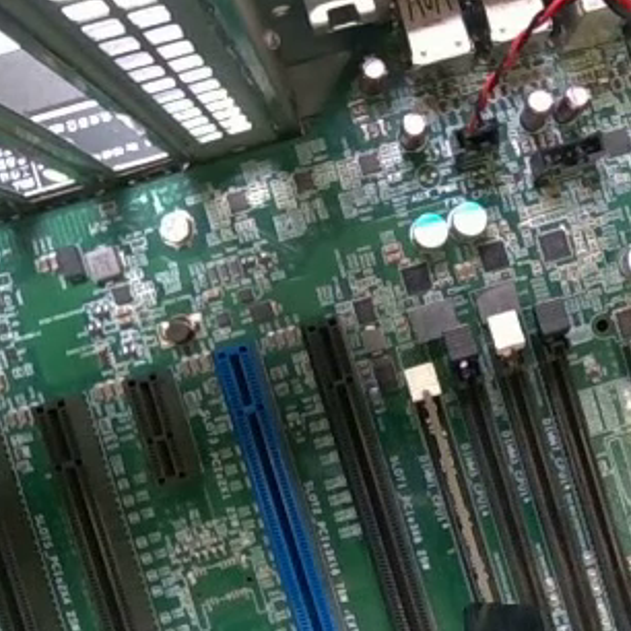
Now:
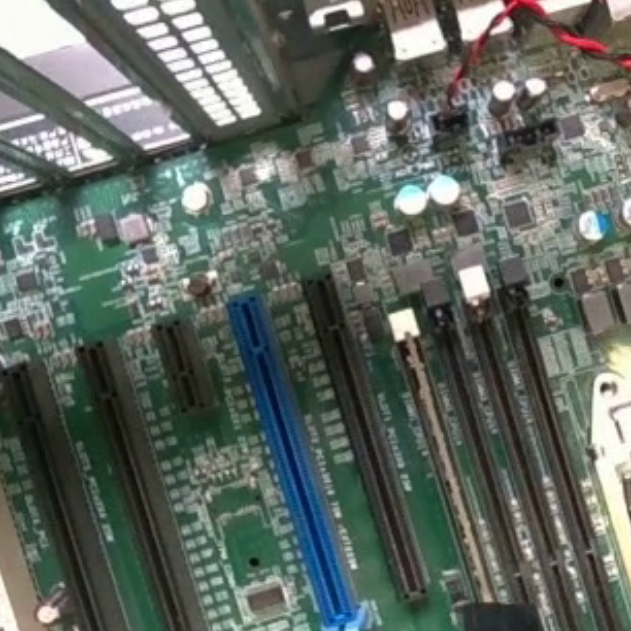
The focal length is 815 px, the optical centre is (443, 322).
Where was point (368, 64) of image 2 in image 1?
[379, 70]
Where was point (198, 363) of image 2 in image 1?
[179, 423]
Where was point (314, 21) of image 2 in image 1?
[315, 18]
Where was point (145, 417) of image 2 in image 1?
[116, 485]
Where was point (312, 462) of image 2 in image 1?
[313, 537]
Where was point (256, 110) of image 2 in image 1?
[246, 124]
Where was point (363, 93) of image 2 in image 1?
[374, 104]
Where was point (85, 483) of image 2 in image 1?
[46, 563]
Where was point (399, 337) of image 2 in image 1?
[416, 395]
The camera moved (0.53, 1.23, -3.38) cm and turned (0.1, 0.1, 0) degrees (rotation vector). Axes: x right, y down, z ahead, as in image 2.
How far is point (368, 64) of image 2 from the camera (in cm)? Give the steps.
Match in image 1: (379, 70)
Lens distortion: small
With the camera's turn undone = (379, 70) rotated by (-0.1, -0.1, 0) degrees = (378, 72)
Disparity in x = 378 − 368 = 10 px
Pixels from centre = 378 − 443 = -65 px
Depth = (focal length × move right − pixels from centre × move ahead) / disparity = (815 × 0.53 − (-65) × (-3.38)) / 10 = (431.95 − 219.7) / 10 = 212.25 / 10 = 21.2 cm
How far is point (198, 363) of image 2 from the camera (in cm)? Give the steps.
Match in image 1: (179, 423)
Lens distortion: small
With the camera's turn undone = (179, 423) rotated by (-0.1, -0.1, 0) degrees = (177, 425)
Disparity in y = 425 − 363 = 62 px
Pixels from centre = 425 − 322 = 103 px
Depth = (focal length × move down − pixels from centre × move ahead) / disparity = (815 × 1.23 − 103 × (-3.38)) / 62 = (1002.45 − (-348.14)) / 62 = 1350.59 / 62 = 21.8 cm
